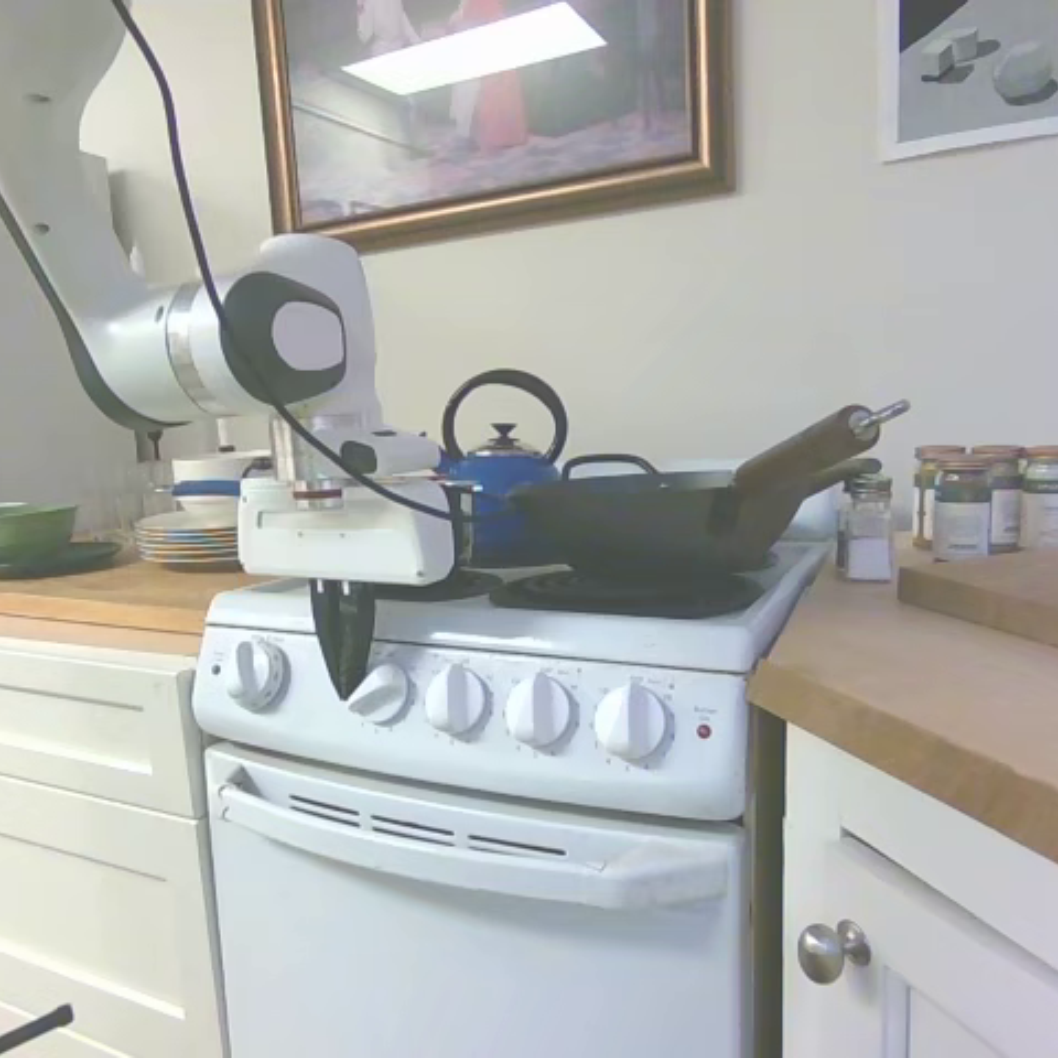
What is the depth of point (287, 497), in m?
0.680
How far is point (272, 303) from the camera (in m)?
0.542
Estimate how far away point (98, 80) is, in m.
0.487
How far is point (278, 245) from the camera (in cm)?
60.9
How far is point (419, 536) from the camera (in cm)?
61.0
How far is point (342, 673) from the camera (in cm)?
68.5
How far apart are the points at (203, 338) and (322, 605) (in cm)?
23.6
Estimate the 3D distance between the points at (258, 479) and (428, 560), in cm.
18.8
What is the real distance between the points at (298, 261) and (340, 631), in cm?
27.6
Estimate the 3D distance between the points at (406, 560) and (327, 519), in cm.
8.2
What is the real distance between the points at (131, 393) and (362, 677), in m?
0.274
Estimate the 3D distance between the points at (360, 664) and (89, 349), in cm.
30.0
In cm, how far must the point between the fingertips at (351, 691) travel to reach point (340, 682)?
1.5
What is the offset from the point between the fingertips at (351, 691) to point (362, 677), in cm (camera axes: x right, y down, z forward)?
1.0, -1.2, -0.6
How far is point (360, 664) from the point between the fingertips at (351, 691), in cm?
2.7
